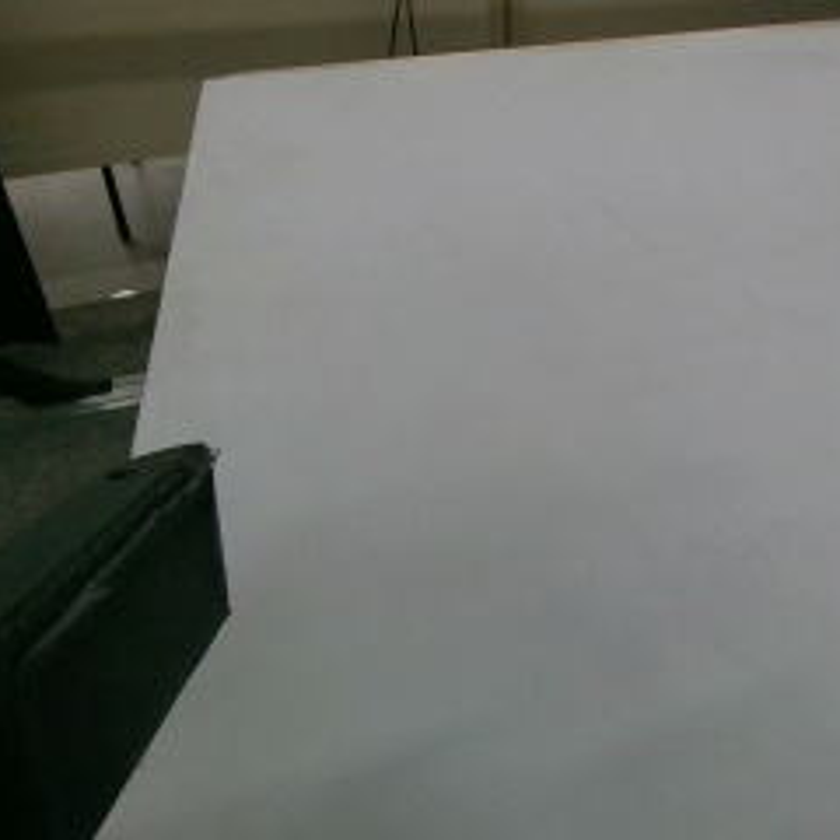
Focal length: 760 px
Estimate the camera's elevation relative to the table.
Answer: The camera is at 13.0 cm.
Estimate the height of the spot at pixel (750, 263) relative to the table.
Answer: It's 0.0 cm up.
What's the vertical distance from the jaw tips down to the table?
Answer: The tips are 4.8 cm up.
